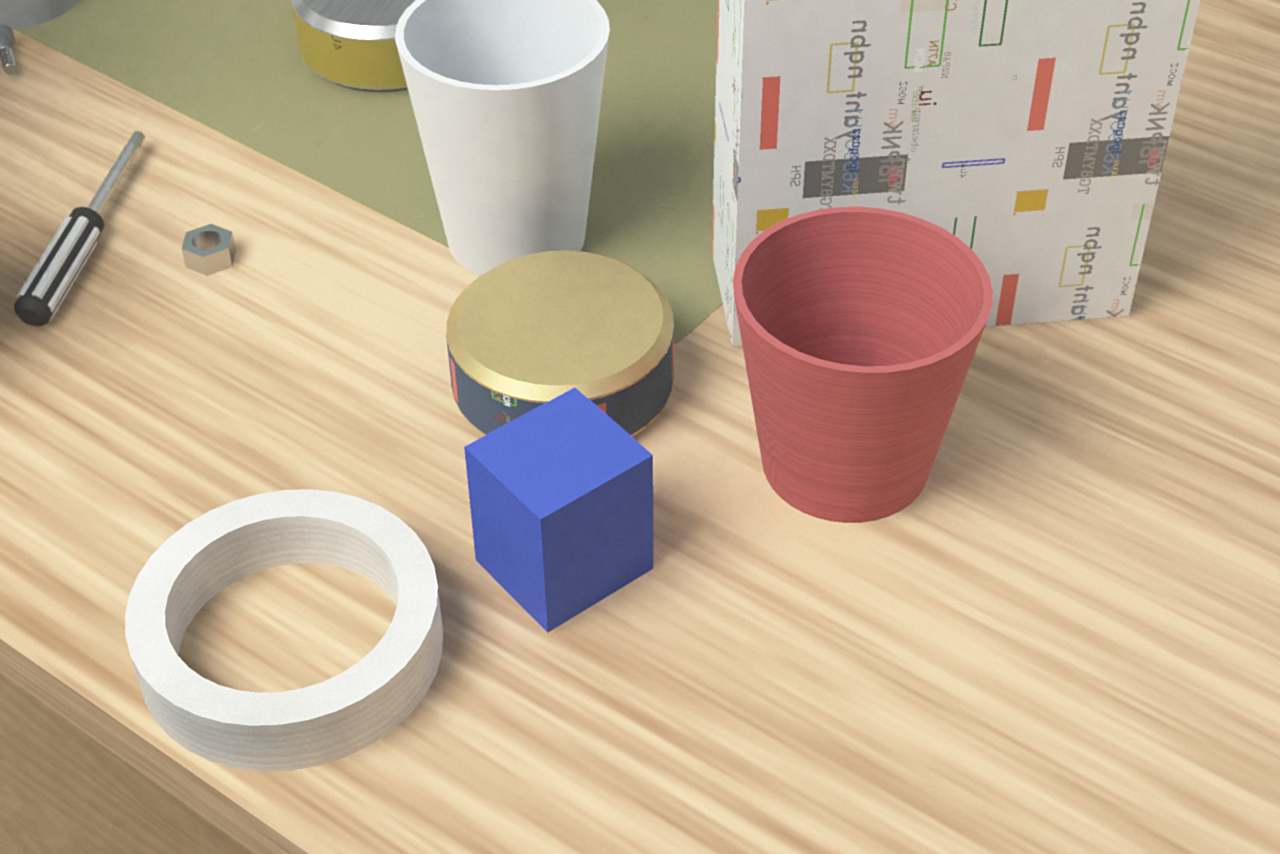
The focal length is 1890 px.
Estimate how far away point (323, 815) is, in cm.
58.7
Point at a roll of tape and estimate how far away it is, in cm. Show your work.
Pixel: (308, 712)
Opposite edges: (131, 656), (439, 605)
Span in pixels = sqrt((439 - 131)^2 + (656 - 605)^2) = 312 px
Real span: about 9.9 cm
Distance from the camera = focal length * real span / span in pixels = 1890 * 9.9 / 312 = 60.0 cm
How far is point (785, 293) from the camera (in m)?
0.68
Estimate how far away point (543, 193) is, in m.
0.74
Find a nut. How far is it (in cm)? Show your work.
Pixel: (208, 249)
Opposite edges: (183, 255), (234, 244)
Span in pixels = sqrt((234 - 183)^2 + (255 - 244)^2) = 52 px
Real span: about 2.1 cm
Distance from the camera = focal length * real span / span in pixels = 1890 * 2.1 / 52 = 76.3 cm
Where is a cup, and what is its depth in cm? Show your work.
Pixel: (856, 317)
Opposite edges: (783, 499), (892, 211)
Span in pixels = sqrt((892 - 783)^2 + (499 - 211)^2) = 308 px
Real span: about 10.9 cm
Distance from the camera = focal length * real span / span in pixels = 1890 * 10.9 / 308 = 66.9 cm
